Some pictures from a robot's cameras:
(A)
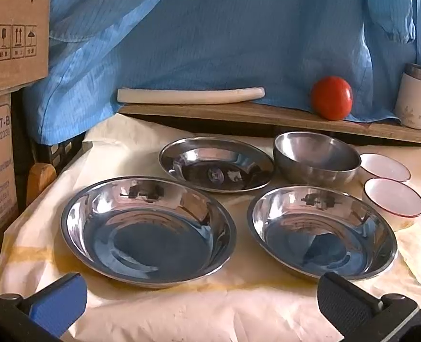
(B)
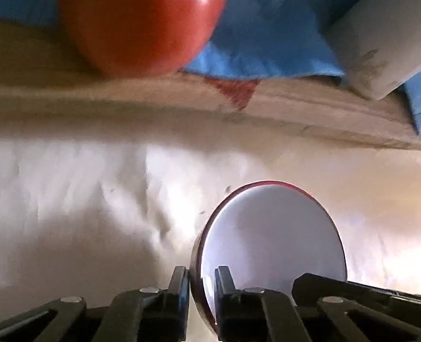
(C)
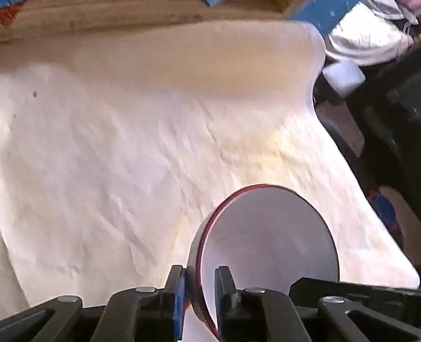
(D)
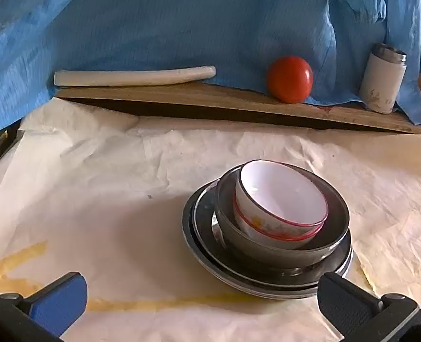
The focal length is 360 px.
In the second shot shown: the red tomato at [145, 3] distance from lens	125mm
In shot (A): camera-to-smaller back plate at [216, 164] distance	546mm
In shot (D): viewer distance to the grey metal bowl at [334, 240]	303mm
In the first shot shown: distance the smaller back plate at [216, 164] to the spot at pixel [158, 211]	182mm
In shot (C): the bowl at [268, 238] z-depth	174mm
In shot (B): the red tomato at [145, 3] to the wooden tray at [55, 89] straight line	56mm
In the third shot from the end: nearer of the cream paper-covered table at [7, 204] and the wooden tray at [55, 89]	the wooden tray
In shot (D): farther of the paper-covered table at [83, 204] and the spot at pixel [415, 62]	the spot at pixel [415, 62]
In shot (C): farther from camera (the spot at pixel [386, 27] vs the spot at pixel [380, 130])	the spot at pixel [386, 27]
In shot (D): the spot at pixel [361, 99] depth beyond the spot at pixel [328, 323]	296mm
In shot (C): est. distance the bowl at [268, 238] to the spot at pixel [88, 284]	129mm
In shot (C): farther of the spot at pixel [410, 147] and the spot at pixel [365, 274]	the spot at pixel [410, 147]
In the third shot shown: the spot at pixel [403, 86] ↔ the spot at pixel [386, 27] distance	1089mm
